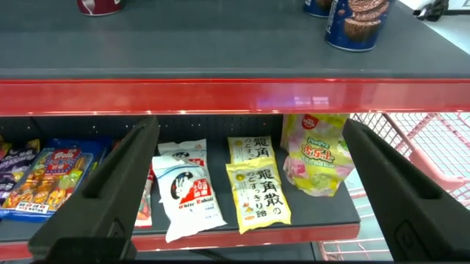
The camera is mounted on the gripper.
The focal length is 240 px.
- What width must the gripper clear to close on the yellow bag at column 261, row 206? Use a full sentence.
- The span of the yellow bag at column 261, row 206 from edge to edge is 11.5cm.
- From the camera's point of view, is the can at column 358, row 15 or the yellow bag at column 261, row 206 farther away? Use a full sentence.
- Looking at the yellow bag at column 261, row 206 and the can at column 358, row 15, the one further back is the yellow bag.
